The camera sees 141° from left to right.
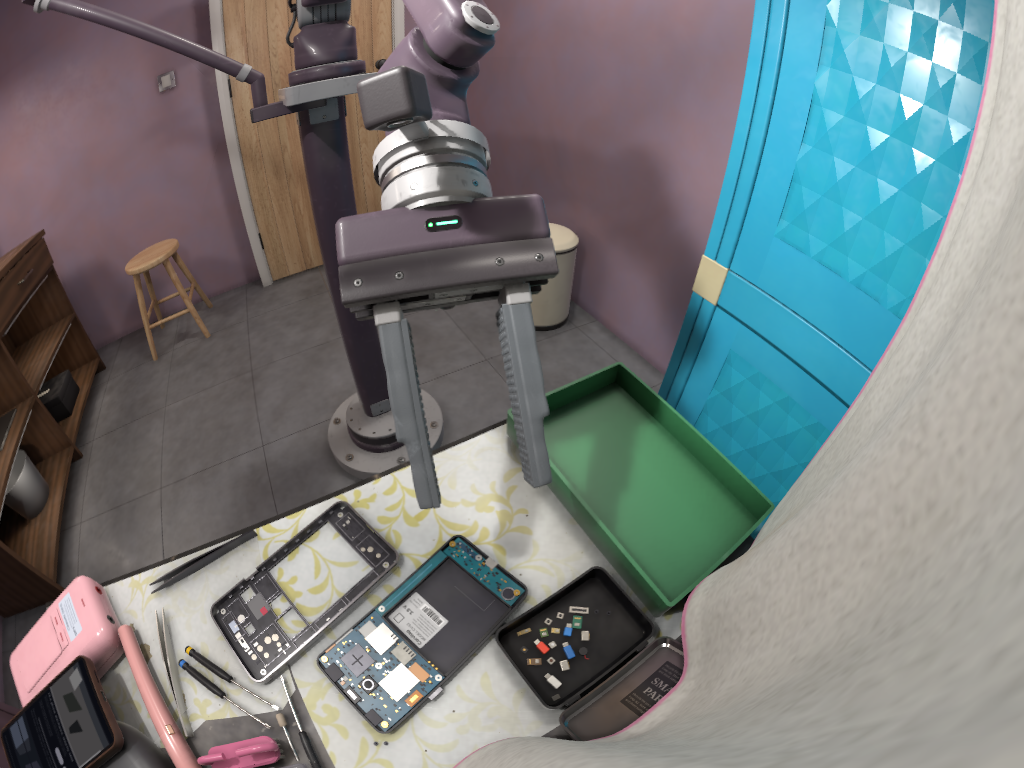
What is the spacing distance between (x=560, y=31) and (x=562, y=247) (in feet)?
2.911

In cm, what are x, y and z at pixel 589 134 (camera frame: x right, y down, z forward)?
(28.5, -91.6, 132.4)

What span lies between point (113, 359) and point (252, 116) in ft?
6.348

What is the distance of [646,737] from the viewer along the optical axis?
11.7 cm

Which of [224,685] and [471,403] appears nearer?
[224,685]

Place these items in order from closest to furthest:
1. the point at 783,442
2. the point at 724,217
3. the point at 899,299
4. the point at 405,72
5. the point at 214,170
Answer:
1. the point at 405,72
2. the point at 899,299
3. the point at 724,217
4. the point at 783,442
5. the point at 214,170

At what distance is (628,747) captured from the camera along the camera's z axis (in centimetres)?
8.2

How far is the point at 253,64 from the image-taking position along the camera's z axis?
1.192m

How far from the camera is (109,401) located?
1253 mm

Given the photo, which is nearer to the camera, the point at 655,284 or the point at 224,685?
the point at 224,685

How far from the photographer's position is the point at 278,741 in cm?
16.4

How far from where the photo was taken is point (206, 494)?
3.341ft

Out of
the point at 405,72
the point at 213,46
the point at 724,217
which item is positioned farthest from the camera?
the point at 213,46

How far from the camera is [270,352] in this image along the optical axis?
1510 millimetres

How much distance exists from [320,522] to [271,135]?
1.973 m

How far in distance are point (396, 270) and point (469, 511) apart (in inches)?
7.51

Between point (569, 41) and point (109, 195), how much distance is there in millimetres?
2172

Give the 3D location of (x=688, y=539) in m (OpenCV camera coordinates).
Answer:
(0.135, 0.119, 0.284)

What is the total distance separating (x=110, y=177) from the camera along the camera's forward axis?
1.128m

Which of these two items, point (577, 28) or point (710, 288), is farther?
point (577, 28)

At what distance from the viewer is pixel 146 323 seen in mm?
1362

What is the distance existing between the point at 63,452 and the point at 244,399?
35.50 inches

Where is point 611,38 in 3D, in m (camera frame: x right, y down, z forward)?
(0.331, -1.150, 1.024)
